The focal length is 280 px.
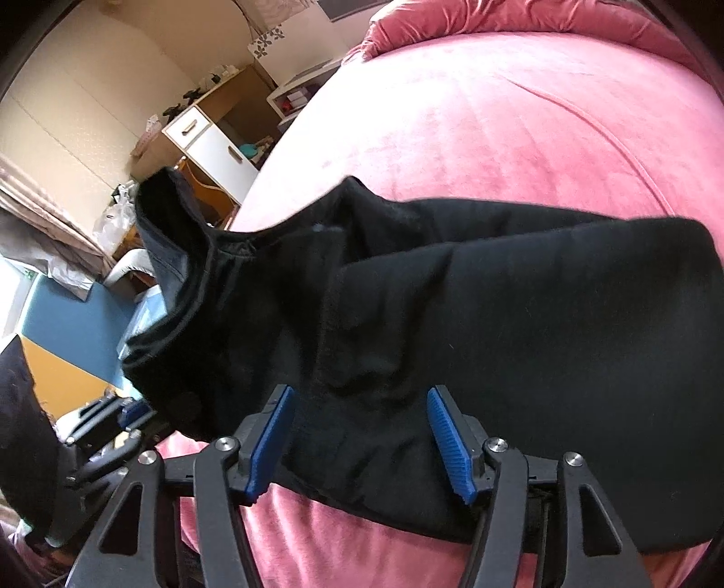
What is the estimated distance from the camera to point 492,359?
0.123m

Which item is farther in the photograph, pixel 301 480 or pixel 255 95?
pixel 255 95

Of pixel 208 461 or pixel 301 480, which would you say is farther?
pixel 301 480

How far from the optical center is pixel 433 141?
254mm

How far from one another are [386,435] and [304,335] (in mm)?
83

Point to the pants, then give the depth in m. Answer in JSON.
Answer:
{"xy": [498, 317], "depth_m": 0.125}

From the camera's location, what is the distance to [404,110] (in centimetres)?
32.0

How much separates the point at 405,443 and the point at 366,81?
716 mm

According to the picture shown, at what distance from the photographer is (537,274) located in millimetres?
116

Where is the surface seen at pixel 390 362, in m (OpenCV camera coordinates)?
(0.016, 0.025, 0.147)

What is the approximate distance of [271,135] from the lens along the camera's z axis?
1.715 m

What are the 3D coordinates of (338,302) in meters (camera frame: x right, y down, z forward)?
(-0.013, -0.008, 0.165)

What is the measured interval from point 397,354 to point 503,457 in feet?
0.286

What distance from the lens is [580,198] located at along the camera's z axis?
0.152m

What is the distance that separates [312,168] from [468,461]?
1.272 feet

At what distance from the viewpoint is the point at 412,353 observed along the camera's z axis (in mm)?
144

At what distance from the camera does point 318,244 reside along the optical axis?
0.622 ft

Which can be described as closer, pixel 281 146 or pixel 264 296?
pixel 264 296
